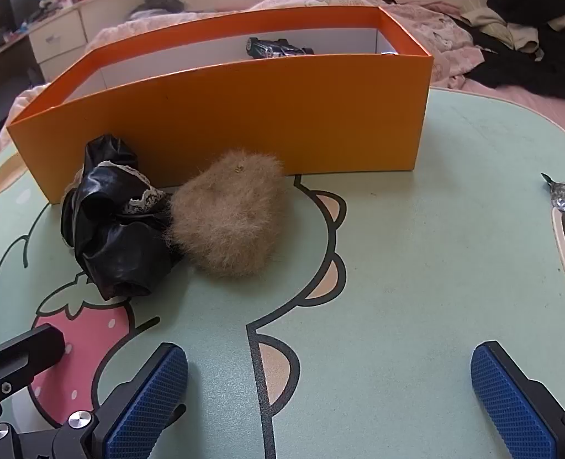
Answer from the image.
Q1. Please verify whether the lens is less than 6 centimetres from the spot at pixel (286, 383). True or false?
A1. false

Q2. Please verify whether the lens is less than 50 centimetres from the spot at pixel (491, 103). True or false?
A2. true

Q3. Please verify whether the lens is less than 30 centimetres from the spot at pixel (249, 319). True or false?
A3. true

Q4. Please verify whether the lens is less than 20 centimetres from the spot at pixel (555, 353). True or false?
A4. true

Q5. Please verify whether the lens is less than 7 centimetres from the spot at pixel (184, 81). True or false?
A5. false

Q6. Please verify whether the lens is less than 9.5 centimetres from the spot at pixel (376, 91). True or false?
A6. false

